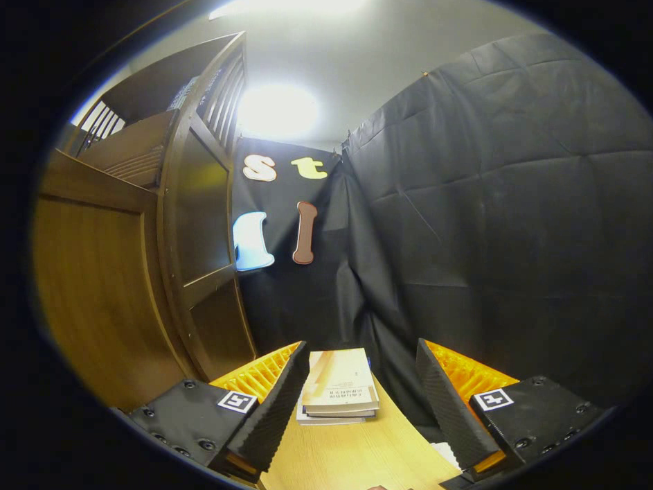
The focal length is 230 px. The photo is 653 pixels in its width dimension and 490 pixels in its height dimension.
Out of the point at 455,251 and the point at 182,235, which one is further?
the point at 455,251

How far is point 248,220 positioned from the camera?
2.786 feet

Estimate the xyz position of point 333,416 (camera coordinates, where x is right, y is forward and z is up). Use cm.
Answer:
(-0.7, 38.6, -46.8)

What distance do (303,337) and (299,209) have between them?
2.170 feet

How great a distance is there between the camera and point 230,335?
0.450m

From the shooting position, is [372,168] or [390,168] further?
[372,168]

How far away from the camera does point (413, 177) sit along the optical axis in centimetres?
75.6

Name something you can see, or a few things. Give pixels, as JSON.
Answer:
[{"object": "table", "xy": [360, 460]}, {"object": "shoe cabinet", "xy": [124, 274]}]

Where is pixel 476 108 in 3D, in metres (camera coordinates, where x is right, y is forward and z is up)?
(0.430, 0.443, 0.490)

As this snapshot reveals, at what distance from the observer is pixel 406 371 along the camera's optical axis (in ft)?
2.877

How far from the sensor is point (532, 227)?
13.91 inches

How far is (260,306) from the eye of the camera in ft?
2.461

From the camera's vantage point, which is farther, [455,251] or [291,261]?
[291,261]

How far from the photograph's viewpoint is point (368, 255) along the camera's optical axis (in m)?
1.114

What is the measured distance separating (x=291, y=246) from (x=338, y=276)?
14.38 inches

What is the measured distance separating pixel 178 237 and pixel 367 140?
3.704ft

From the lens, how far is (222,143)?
461mm

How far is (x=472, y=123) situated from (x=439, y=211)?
1.164ft
